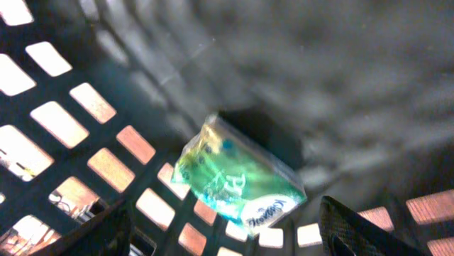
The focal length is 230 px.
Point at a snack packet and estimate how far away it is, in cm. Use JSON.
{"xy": [238, 178], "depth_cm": 13.1}
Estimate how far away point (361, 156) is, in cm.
13.7
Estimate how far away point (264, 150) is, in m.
0.148
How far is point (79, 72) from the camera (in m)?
0.137
